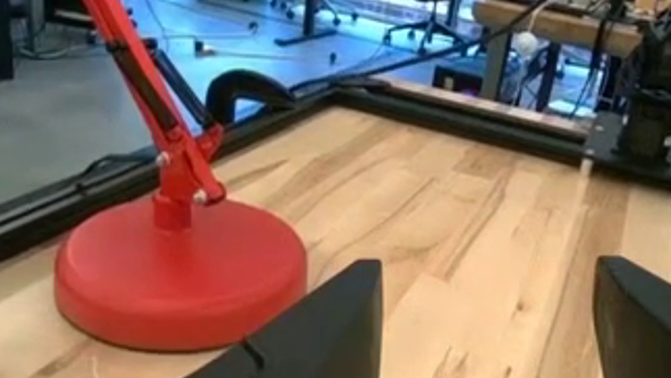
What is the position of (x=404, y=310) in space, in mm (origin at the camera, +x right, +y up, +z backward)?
(45, -78, -432)

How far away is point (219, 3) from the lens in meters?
4.762

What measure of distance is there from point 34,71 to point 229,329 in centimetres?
366.5

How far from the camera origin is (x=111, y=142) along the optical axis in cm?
293.2

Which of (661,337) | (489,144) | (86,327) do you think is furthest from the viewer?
(489,144)

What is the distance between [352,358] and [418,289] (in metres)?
0.379

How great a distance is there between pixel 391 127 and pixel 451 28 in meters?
3.473

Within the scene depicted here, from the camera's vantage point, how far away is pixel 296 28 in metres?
4.409

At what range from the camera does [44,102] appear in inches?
129.24

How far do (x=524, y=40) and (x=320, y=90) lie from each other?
4.435 feet

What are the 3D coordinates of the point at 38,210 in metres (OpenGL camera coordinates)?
(-0.193, -0.014, -0.475)

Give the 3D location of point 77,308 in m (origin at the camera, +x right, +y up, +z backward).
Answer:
(-0.135, -0.064, -0.383)

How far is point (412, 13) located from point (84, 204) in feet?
12.957

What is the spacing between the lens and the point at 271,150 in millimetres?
663

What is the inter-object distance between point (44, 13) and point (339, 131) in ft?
12.046

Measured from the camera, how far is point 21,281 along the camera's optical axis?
0.424 meters

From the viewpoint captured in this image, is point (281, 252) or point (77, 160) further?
point (77, 160)

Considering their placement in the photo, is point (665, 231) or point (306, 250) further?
point (665, 231)

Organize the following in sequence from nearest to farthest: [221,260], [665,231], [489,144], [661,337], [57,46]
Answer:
[661,337] < [221,260] < [665,231] < [489,144] < [57,46]

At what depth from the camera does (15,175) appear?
255.4 centimetres

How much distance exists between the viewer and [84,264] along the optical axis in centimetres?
39.9

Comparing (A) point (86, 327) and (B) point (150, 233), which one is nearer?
(A) point (86, 327)

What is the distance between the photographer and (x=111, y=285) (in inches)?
15.13
